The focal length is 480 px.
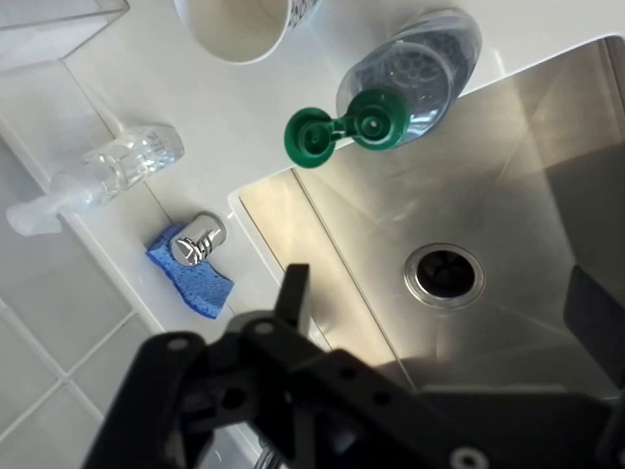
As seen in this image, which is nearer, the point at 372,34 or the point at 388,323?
the point at 372,34

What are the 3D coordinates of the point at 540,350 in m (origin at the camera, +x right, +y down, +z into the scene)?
(0.363, 0.184, 0.735)

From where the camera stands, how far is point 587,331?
5.56 inches

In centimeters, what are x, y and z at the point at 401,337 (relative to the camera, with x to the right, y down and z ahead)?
(15.5, 17.9, 81.8)

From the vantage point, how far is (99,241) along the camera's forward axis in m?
0.514

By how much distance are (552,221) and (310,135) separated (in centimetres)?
50.8

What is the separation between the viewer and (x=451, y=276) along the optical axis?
2.380ft

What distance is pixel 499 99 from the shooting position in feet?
1.846

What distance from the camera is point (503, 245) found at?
2.173ft

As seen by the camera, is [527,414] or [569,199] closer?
[527,414]

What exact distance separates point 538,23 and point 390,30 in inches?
4.67

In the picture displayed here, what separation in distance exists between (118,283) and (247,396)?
45.4cm

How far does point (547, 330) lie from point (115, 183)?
0.628 metres

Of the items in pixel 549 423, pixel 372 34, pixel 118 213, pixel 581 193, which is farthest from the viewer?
pixel 581 193

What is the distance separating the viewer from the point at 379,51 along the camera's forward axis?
10.24 inches

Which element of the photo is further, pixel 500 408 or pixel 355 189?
pixel 355 189

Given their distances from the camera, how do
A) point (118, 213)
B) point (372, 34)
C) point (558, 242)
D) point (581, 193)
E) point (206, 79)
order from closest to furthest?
1. point (372, 34)
2. point (206, 79)
3. point (118, 213)
4. point (581, 193)
5. point (558, 242)

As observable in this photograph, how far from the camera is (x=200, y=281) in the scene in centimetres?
57.2

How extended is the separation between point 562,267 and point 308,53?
0.458 m

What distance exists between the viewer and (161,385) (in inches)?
3.75

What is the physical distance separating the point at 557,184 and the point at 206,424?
59.3cm

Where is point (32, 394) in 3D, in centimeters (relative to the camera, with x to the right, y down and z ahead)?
(-24.1, 13.9, 43.2)

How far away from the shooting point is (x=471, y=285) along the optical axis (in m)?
0.719
